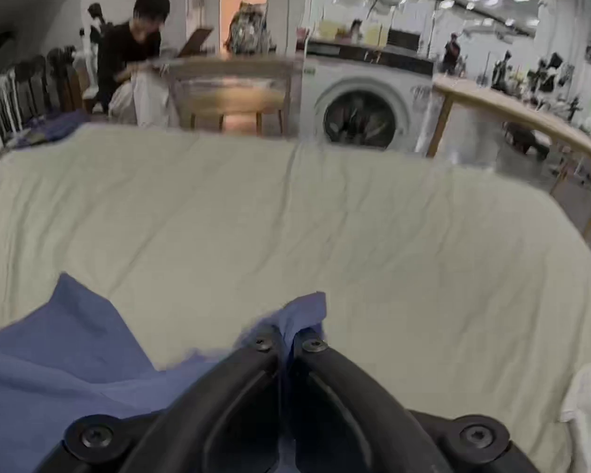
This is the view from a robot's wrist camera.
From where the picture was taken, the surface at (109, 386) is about 0.19m away.
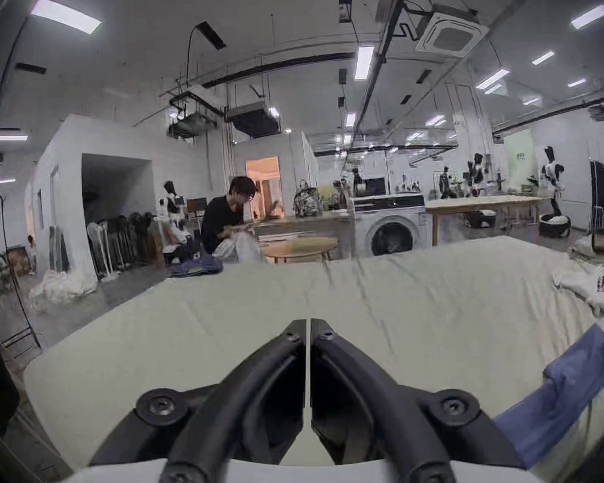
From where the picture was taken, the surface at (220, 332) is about 0.50m away.
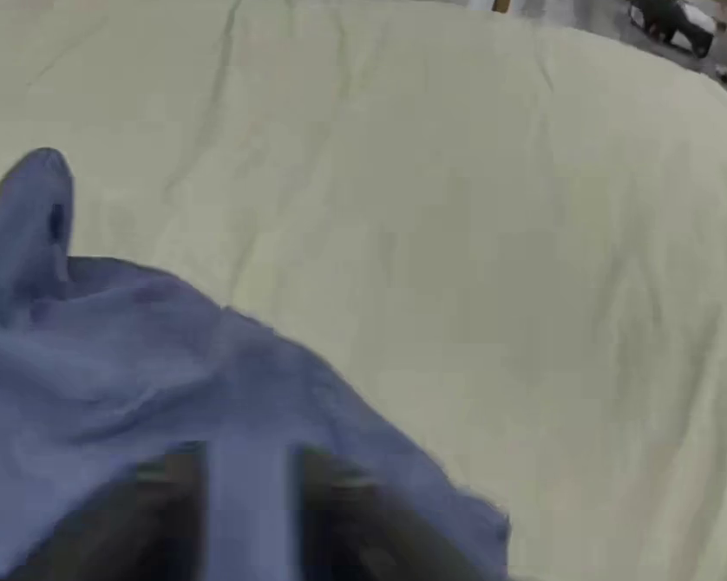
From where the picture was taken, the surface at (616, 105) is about 0.50m away.
